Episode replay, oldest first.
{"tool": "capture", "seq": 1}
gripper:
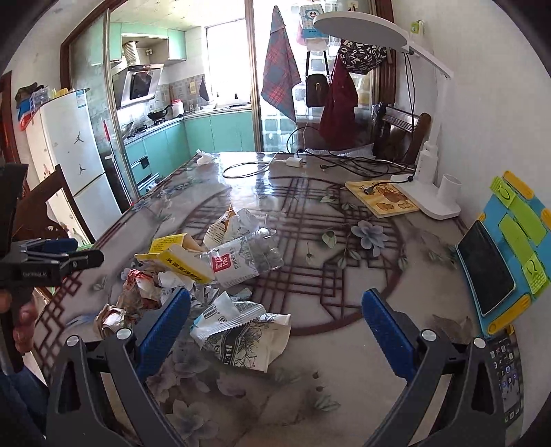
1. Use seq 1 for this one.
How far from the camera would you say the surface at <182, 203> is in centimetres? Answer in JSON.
{"answer_cm": 48.0}
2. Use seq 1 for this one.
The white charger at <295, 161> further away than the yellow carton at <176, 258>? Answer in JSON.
{"answer": true}
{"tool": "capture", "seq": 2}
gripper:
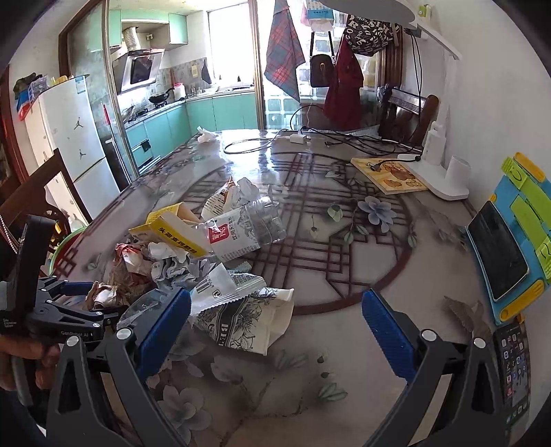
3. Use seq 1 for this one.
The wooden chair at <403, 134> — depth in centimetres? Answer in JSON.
{"answer_cm": 70.7}
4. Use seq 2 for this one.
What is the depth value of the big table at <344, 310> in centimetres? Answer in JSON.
{"answer_cm": 21.0}
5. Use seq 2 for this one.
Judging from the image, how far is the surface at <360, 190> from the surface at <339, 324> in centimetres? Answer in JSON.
{"answer_cm": 27.1}
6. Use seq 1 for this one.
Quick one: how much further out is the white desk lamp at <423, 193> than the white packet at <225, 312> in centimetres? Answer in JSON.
{"answer_cm": 25.1}
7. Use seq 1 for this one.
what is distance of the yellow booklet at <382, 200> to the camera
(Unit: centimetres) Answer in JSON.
{"answer_cm": 44.0}
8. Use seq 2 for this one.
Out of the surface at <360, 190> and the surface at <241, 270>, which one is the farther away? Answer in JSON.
{"answer": "surface at <360, 190>"}
